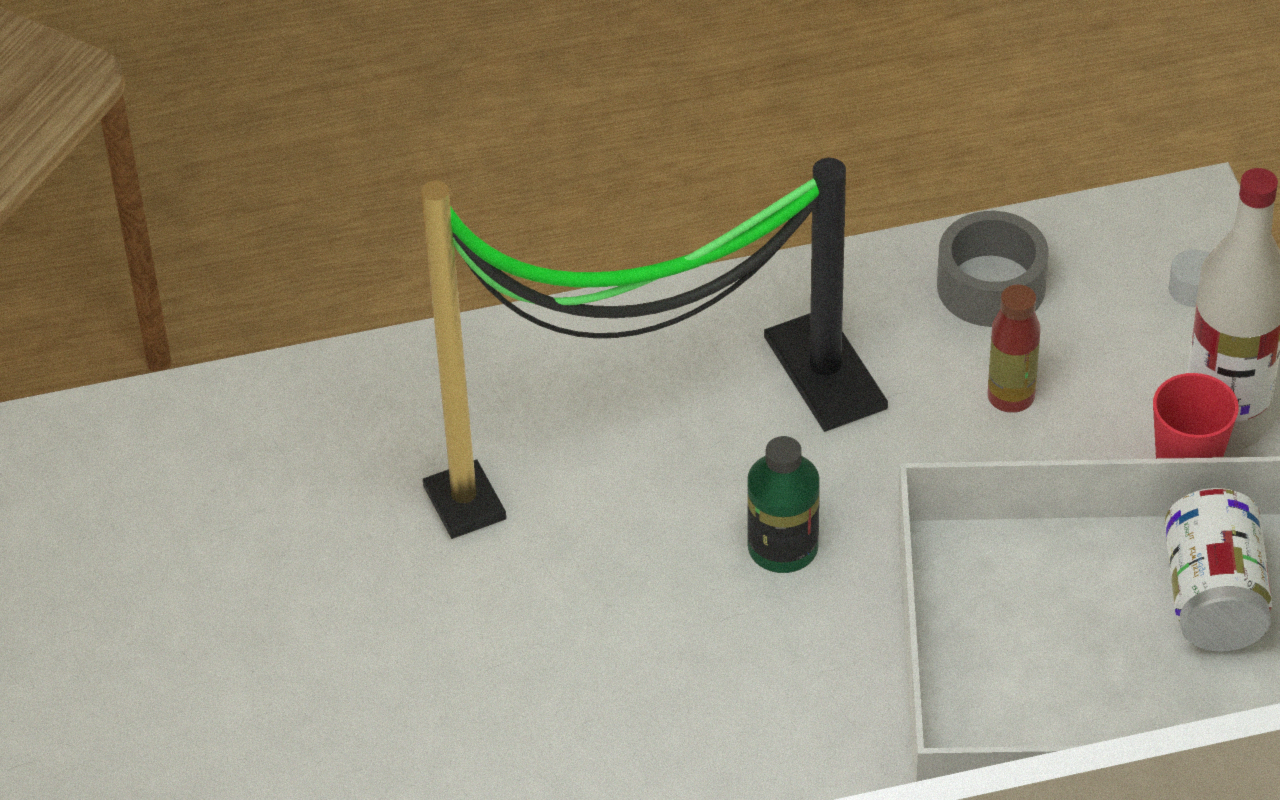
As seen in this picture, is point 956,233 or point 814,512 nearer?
point 814,512

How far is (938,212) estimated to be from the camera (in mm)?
4398

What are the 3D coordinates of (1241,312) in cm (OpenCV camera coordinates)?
(50.4, -7.3, 317.7)

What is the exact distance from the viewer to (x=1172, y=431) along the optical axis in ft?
10.52

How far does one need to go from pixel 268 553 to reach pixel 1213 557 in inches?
31.71

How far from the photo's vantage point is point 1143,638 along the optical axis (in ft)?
10.43

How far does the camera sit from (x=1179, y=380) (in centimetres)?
324.7

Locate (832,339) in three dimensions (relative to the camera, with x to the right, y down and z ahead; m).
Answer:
(0.169, -0.053, 3.327)

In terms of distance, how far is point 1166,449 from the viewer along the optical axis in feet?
10.61

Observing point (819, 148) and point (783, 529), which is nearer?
point (783, 529)

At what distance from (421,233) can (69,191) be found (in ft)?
1.39

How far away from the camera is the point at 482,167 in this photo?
4464 mm

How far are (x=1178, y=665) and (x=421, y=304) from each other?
1.40 metres

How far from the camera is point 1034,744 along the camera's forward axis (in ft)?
10.21

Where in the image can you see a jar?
[1218,569]

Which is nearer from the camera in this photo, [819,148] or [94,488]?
[94,488]

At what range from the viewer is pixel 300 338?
169.12 inches

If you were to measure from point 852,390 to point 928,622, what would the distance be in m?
0.26
